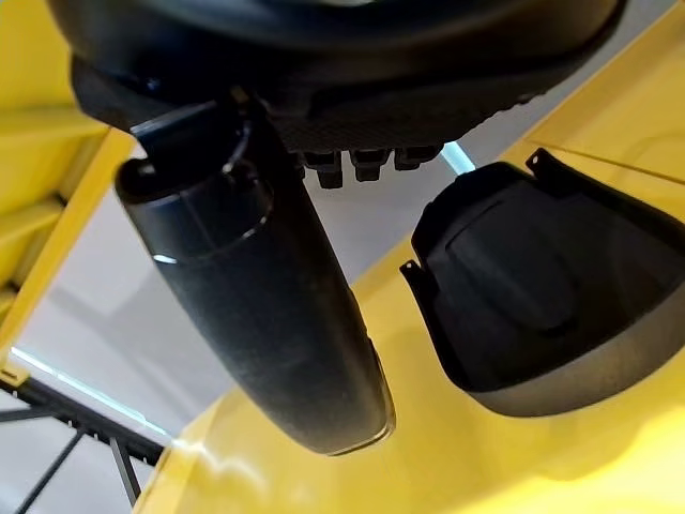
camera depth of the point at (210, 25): 4 cm
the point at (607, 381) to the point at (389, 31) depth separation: 11 cm
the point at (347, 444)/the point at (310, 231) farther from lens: the point at (347, 444)
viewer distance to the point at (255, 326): 6 cm
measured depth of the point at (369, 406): 8 cm
